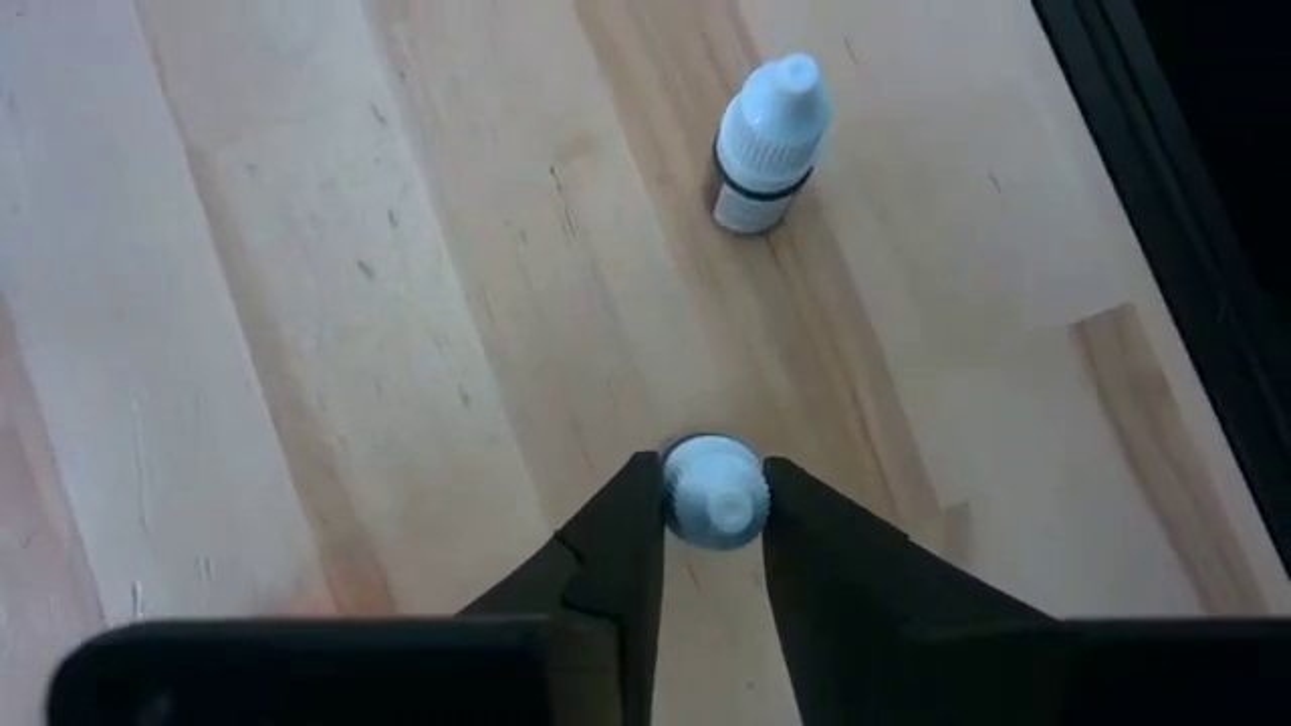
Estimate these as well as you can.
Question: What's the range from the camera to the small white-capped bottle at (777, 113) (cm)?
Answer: 9.8 cm

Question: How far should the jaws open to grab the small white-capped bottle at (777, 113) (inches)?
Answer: 0.7 in

